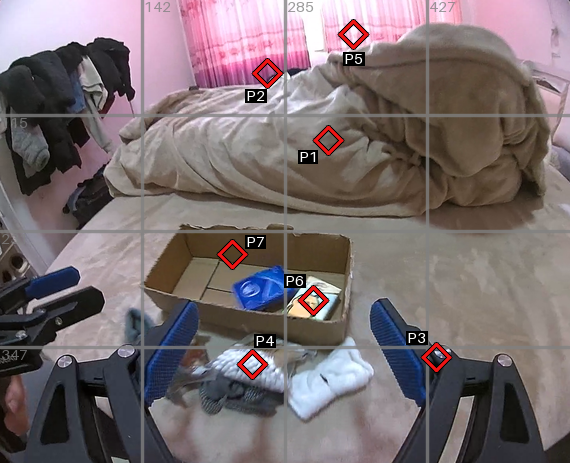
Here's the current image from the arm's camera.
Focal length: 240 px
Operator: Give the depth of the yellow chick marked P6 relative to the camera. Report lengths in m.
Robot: 0.274
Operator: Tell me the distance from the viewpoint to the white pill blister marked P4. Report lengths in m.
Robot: 0.196
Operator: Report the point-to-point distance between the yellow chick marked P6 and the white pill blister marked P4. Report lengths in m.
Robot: 0.108
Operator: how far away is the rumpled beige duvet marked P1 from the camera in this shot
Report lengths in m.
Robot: 0.394
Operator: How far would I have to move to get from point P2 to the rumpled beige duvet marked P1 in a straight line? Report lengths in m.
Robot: 2.494
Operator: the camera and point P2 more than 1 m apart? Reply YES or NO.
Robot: YES
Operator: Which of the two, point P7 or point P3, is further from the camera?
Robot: point P7
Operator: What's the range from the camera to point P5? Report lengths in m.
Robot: 1.830
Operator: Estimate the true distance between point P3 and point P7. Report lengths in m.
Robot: 0.327
